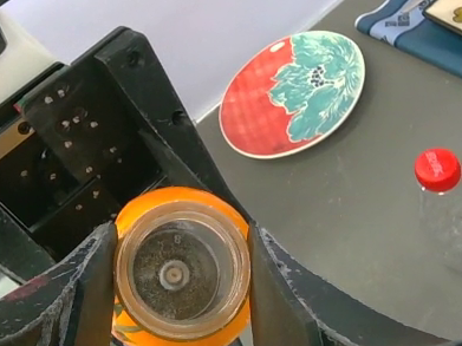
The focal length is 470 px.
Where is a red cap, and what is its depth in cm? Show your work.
Pixel: (437, 164)
Endpoints: (438, 149), (438, 191)
Span in pixels = 191 - 149 = 42 px
Actual span ~ 3.1 cm
Distance = focal length * actual span / span in pixels = 470 * 3.1 / 42 = 34.7 cm
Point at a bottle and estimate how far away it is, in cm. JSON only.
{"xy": [459, 214], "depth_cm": 35.5}
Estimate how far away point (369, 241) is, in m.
0.496
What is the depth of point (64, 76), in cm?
19.2
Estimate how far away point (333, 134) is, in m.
0.593
